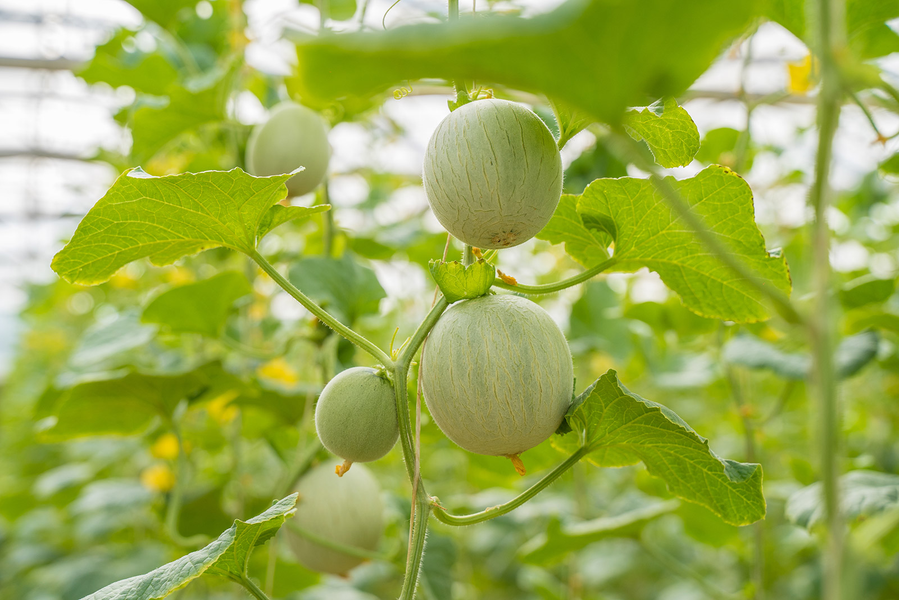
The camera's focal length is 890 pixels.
**Question:** What's the overall length of the fuzzy stem near (510, 504)?
A) 5.1 in
B) 8.2 in
**Answer:** A

**Question:** Looking at this photo, what's the depth of the ripening melon on vine near (496, 374)?
A) 25.4 in
B) 14.3 in
**Answer:** A

**Question:** 2 in of clearance, enough for the ripening melon on vine near (496, 374)?
A) Yes
B) No
**Answer:** B

**Question:** Let's figure out how wide the fuzzy stem near (510, 504) is.
**Answer:** 0.3 in

**Question:** Along its longest axis, how long is the large serrated leaf near (170, 220)?
A) 19.8 in
B) 9.1 in
**Answer:** B

